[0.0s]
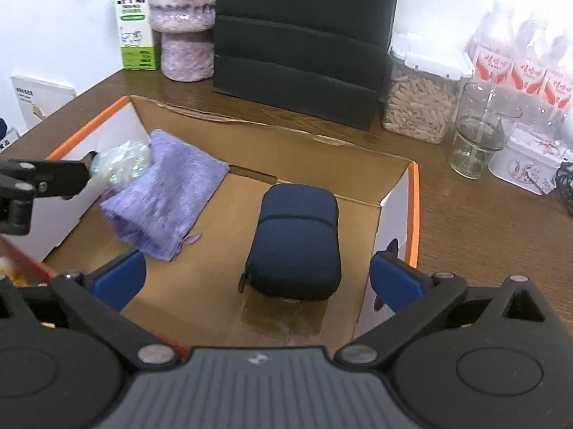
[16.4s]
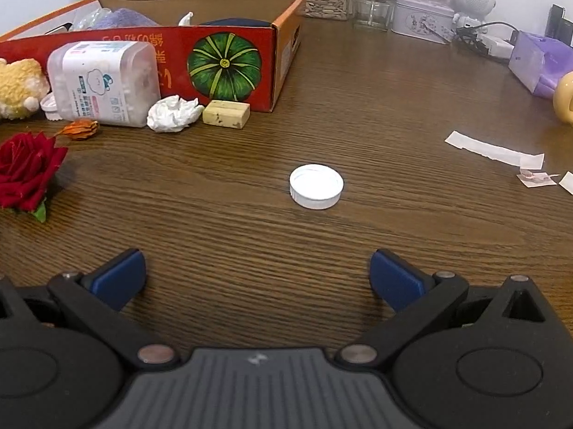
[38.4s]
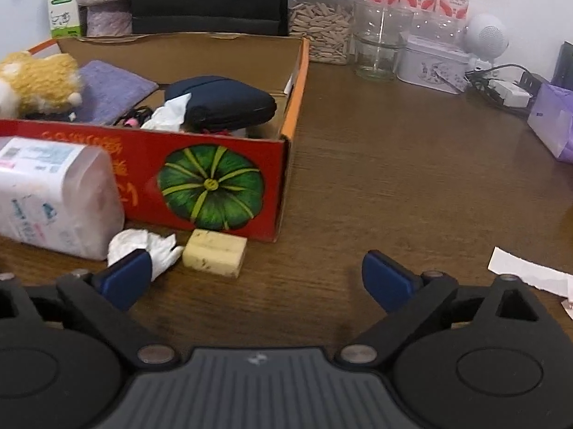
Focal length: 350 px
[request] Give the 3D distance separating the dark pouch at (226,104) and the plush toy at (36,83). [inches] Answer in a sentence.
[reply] The distance from the dark pouch at (226,104) to the plush toy at (36,83) is 7.1 in.
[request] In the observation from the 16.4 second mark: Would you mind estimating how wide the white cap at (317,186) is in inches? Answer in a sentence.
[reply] A gripper closing on the white cap at (317,186) needs an opening of about 1.2 in.
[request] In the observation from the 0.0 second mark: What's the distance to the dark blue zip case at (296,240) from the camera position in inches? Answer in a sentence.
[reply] The camera sees the dark blue zip case at (296,240) at a depth of 10.7 in.
